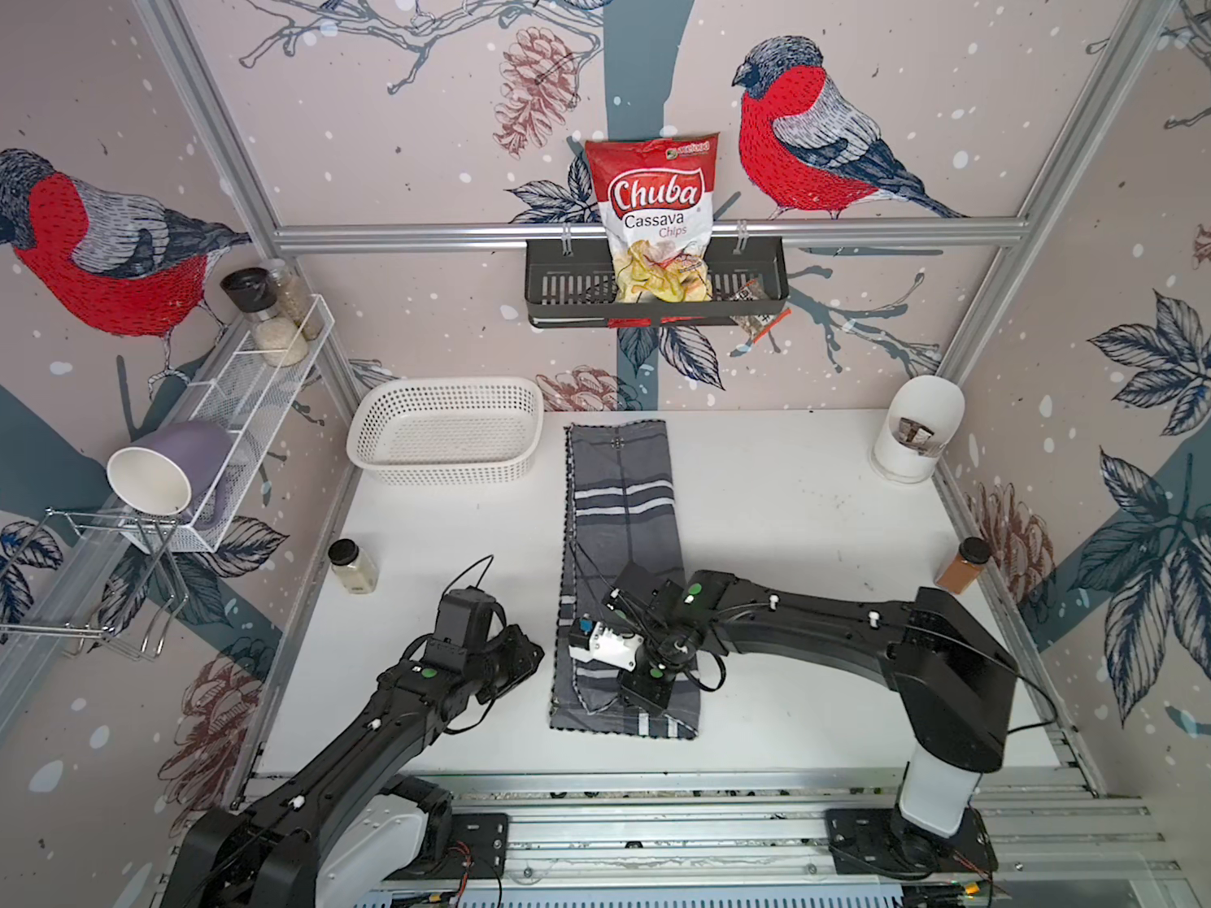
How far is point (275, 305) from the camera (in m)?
0.827
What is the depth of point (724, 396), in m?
1.255
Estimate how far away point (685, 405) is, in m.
1.263
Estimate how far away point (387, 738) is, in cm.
53.9
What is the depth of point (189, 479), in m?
0.626
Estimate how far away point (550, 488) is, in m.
1.119
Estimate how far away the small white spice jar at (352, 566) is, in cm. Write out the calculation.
Endpoints: (330, 545), (374, 588)
True span ≈ 10.2 cm
Apparent span = √((374 − 330)² + (588 − 545)²) = 62 px
Focal length ≈ 590 px
Distance from the camera = focal length × true span / apparent span = 590 × 10.2 / 62 = 97.1 cm
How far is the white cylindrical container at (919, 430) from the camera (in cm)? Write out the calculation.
Endpoints: (897, 482), (941, 378)
True span ≈ 20.1 cm
Apparent span = √((941 − 897)² + (482 − 378)²) = 113 px
Distance from the camera = focal length × true span / apparent span = 590 × 20.1 / 113 = 104.9 cm
